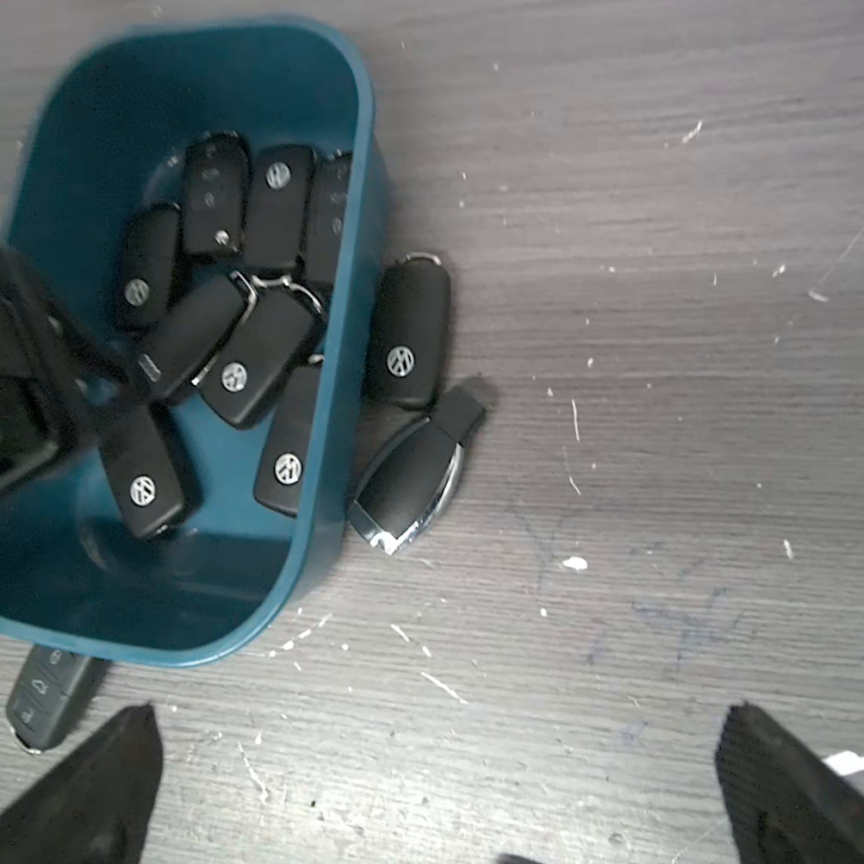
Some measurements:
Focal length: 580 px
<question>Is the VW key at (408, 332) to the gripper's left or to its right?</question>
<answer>Left</answer>
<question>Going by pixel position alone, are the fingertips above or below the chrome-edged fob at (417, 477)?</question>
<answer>Below</answer>
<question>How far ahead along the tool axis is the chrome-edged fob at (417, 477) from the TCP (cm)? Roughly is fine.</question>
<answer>15 centimetres</answer>
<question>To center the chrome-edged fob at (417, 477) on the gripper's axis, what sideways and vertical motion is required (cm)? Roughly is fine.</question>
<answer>Left by 2 centimetres / down by 5 centimetres</answer>
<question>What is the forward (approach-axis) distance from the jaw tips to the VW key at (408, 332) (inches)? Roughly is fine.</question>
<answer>7 inches</answer>
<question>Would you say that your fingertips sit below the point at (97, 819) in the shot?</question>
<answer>No</answer>
